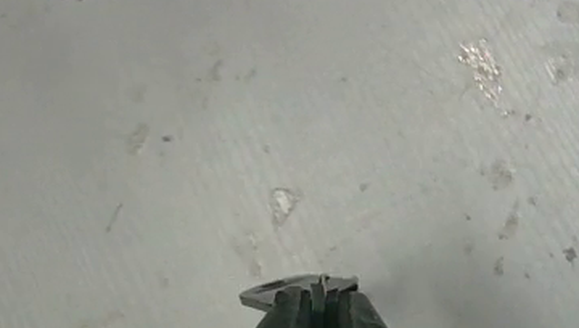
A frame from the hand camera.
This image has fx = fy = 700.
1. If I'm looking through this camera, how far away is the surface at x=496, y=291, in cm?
21.7 cm
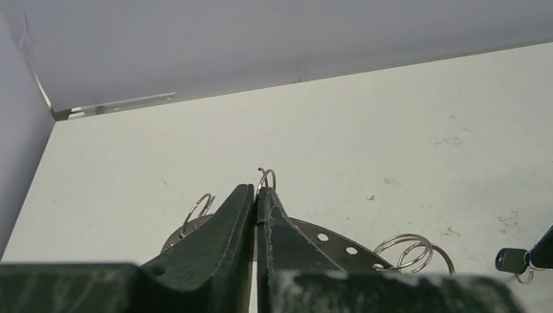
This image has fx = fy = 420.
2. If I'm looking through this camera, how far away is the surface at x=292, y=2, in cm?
66.4 cm
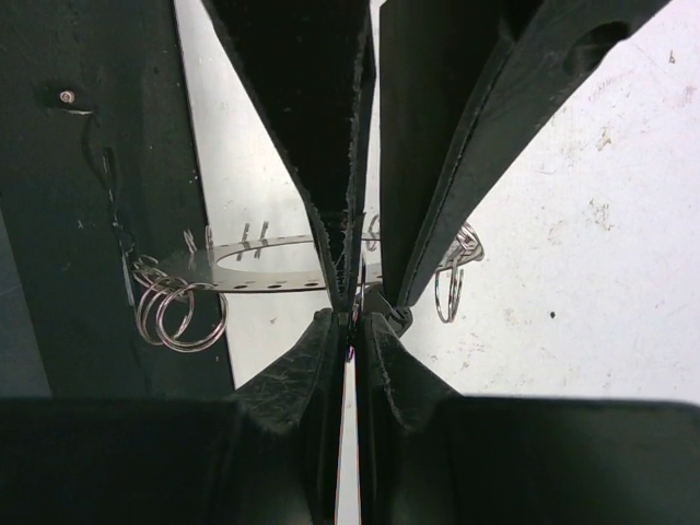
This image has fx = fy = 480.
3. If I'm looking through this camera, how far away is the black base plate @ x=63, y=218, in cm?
33.3 cm
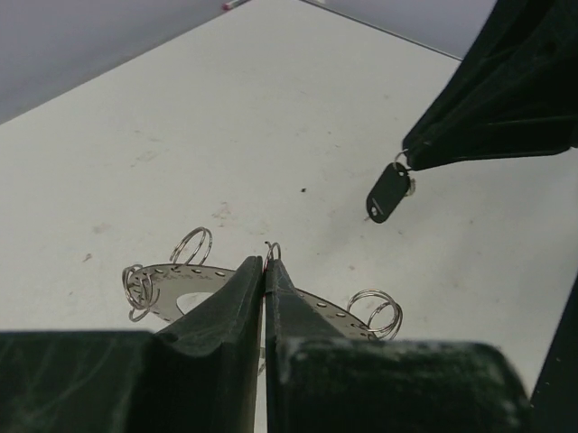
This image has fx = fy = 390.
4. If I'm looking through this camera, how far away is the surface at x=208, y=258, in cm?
41.6 cm
